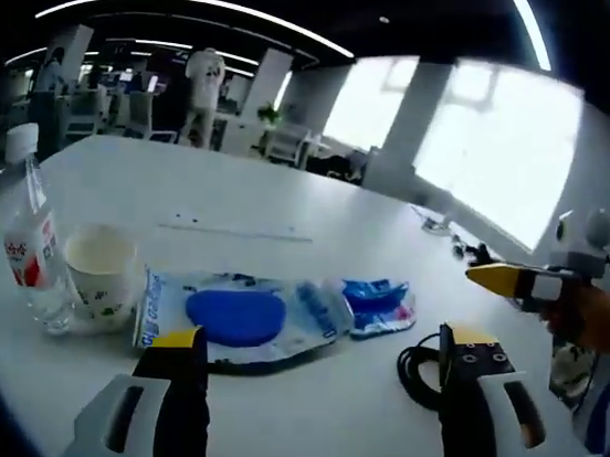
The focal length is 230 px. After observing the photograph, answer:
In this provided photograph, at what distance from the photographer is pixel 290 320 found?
0.250 m

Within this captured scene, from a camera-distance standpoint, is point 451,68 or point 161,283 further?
point 451,68

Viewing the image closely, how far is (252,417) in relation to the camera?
0.463 feet

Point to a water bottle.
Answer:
(29, 234)

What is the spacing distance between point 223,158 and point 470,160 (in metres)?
2.355

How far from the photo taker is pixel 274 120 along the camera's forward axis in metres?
3.202

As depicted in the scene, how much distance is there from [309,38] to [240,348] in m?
5.269

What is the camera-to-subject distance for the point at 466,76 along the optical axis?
6.044 feet

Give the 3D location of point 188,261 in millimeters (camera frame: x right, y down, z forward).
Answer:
(-157, 43, 285)

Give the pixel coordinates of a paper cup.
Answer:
(102, 276)

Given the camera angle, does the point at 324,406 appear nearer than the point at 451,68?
Yes

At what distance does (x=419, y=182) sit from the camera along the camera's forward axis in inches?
97.82

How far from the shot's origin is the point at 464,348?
73mm

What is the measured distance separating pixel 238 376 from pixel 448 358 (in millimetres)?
175

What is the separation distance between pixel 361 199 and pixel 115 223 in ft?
2.904

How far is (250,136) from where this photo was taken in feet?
9.505

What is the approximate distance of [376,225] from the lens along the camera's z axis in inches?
27.93

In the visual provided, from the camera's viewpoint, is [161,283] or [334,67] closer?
[161,283]

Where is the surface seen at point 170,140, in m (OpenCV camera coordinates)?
(-1.283, -0.827, 1.847)
